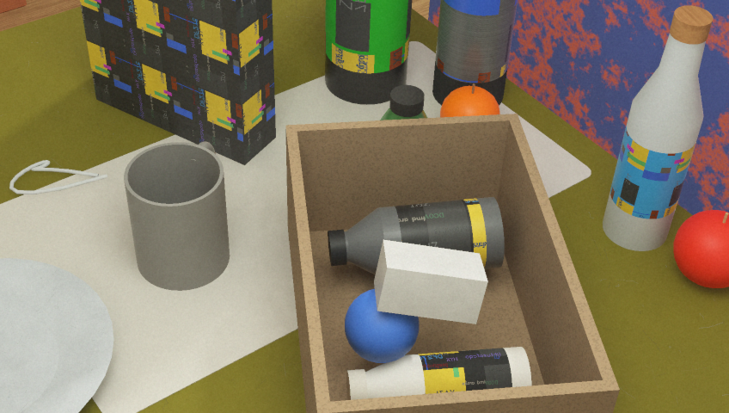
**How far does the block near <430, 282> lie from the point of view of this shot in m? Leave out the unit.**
0.773

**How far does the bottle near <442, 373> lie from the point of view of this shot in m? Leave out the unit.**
0.807

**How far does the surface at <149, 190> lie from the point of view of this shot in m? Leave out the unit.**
0.936

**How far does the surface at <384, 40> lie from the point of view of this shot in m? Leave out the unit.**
1.082

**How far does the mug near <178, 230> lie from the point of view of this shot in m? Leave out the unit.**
0.879

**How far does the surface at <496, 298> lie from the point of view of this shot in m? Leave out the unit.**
0.928

